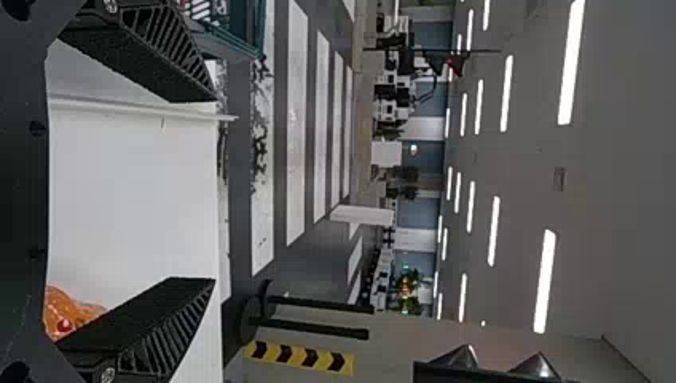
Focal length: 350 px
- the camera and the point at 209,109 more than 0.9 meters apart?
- no
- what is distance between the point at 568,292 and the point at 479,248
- Looks like 4.07 meters.
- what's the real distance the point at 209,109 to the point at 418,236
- Roughly 14.06 meters in a straight line.
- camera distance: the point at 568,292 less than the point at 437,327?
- no
